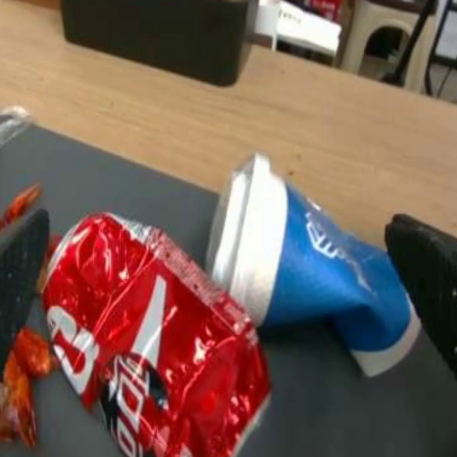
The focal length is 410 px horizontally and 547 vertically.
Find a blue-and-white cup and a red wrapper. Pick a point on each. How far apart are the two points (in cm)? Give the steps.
Blue-and-white cup: at (316, 273), depth ~ 21.4 cm
Red wrapper: at (155, 342), depth ~ 21.7 cm
Difference in the image plane ~ 8.8 cm
Depth difference = 21.7 - 21.4 = 0.3 cm
Straight-line distance = sqrt(difference in the image plane**2 + depth difference**2) = sqrt(8.8**2 + 0.3**2) = 8.8 cm
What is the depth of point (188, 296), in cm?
21.9
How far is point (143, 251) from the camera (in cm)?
24.0
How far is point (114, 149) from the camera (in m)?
0.390
